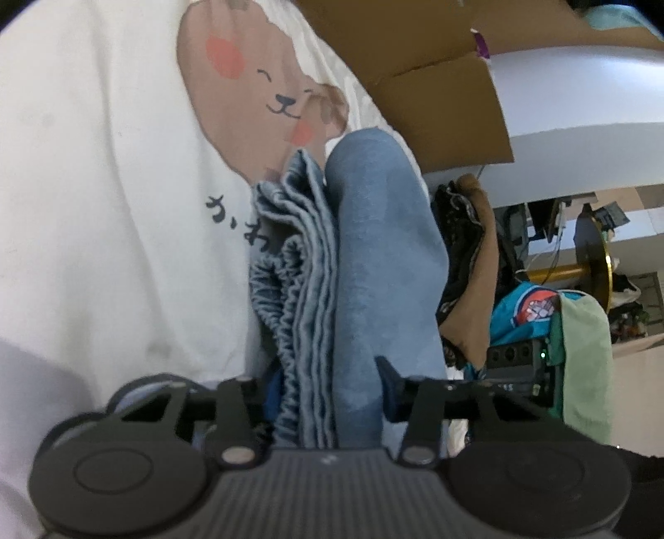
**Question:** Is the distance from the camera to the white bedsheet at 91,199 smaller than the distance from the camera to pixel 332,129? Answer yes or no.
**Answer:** yes

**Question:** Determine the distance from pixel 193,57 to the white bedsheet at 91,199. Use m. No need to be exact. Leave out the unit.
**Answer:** 0.11

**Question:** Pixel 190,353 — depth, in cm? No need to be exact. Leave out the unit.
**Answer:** 12

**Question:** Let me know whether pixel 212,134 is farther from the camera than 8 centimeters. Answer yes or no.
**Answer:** yes

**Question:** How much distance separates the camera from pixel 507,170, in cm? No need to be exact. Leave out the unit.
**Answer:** 52

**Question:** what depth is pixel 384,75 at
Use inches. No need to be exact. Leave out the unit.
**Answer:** 15

